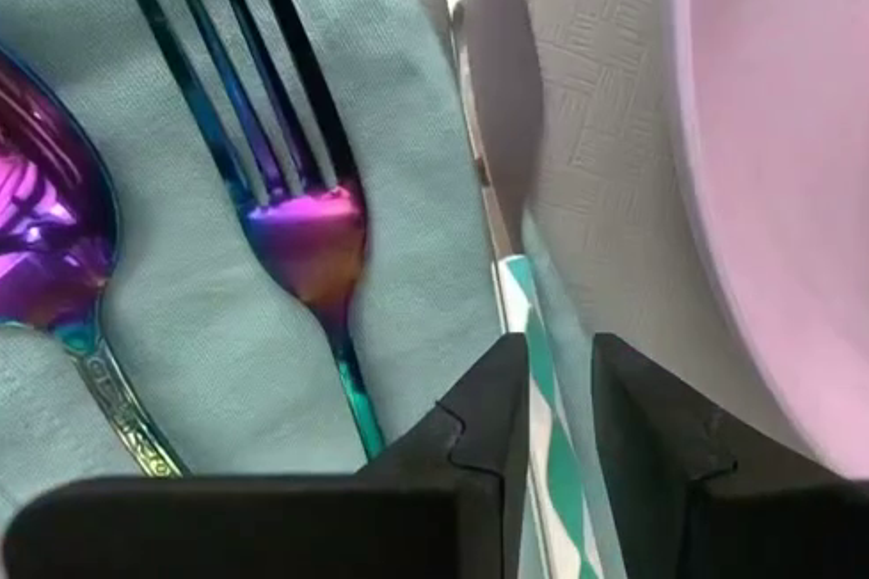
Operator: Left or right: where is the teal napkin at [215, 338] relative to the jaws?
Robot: left
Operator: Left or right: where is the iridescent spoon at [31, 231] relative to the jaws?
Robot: left
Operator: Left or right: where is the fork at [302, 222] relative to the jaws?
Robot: left
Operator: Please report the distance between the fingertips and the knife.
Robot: 3.7 cm
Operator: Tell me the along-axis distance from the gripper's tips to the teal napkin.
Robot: 1.0 cm
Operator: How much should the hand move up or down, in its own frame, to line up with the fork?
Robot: 2.4 cm up
